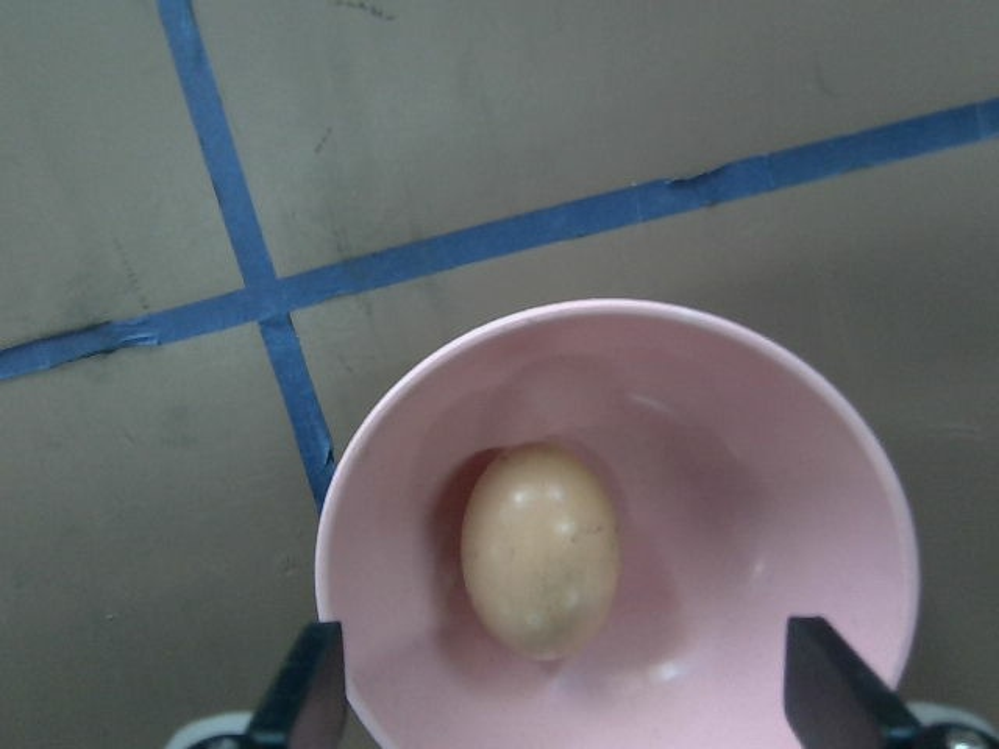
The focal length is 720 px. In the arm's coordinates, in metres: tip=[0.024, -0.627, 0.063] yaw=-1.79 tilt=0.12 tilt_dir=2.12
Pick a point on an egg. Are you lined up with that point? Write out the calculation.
Egg: pixel (539, 529)
Going straight down, the gripper lands at: (560, 584)
Offset right in the picture ~ -0.005 m
Offset up in the picture ~ 0.013 m
Picture right, in the arm's axes = (cos(yaw), sin(yaw)) = (cos(-1.79), sin(-1.79)) = (-0.217, -0.976)
Picture up, in the arm's axes = (-sin(yaw), cos(yaw)) = (0.976, -0.217)
Move = offset right * picture right + offset up * picture up = -0.005 * (-0.217, -0.976) + 0.013 * (0.976, -0.217) = (0.014, 0.002) m
Target = tip + move = (0.024, -0.627) + (0.014, 0.002) = (0.038, -0.625) m
Length of the move = sqrt(0.014**2 + 0.002**2) = 0.014 m
Lined up (within 0.02 m)? 0.014 < 0.02, so yes
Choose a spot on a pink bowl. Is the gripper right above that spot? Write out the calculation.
Pink bowl: pixel (765, 514)
Going straight down, the gripper lands at: (560, 584)
Offset right in the picture ~ 0.054 m
Offset up in the picture ~ 0.013 m
Picture right, in the arm's axes = (cos(yaw), sin(yaw)) = (cos(-1.79), sin(-1.79)) = (-0.217, -0.976)
Picture up, in the arm's axes = (-sin(yaw), cos(yaw)) = (0.976, -0.217)
Move = offset right * picture right + offset up * picture up = 0.054 * (-0.217, -0.976) + 0.013 * (0.976, -0.217) = (0.001, -0.056) m
Target = tip + move = (0.024, -0.627) + (0.001, -0.056) = (0.025, -0.683) m
Length of the move = sqrt(0.001**2 + (-0.056)**2) = 0.056 m
Lined up (within 0.02 m)? 0.056 >= 0.02, so no
